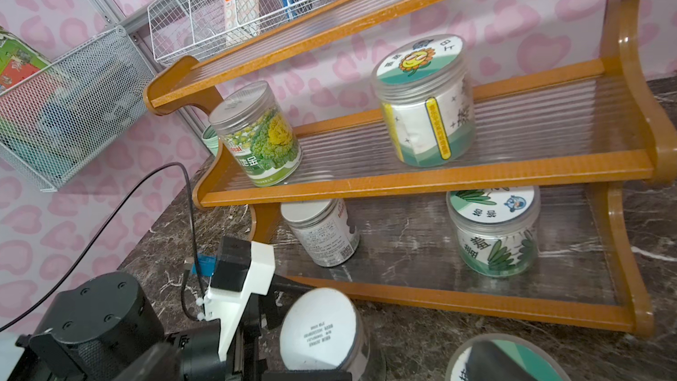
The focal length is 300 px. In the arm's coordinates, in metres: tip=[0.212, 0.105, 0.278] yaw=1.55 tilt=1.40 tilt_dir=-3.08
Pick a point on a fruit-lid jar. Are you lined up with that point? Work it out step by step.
Fruit-lid jar: at (422, 84)
Spot straight below the gripper: below the image
Offset right in the image ≈ 0.080 m
Offset up in the image ≈ 0.203 m
Image right, in the arm's axes = (cos(yaw), sin(yaw)) = (cos(1.55), sin(1.55)) = (0.021, 1.000)
Image up, in the arm's axes = (-sin(yaw), cos(yaw)) = (-1.000, 0.021)
Move = offset right · image right + offset up · image up = 0.080 · (0.021, 1.000) + 0.203 · (-1.000, 0.021) = (-0.201, 0.084) m
Target = tip + move = (0.212, 0.105) + (-0.201, 0.084) = (0.011, 0.189) m
Distance to move = √((-0.201)² + 0.084²) = 0.218 m
Lined up (within 0.02 m)? 0.218 ≥ 0.02, so no
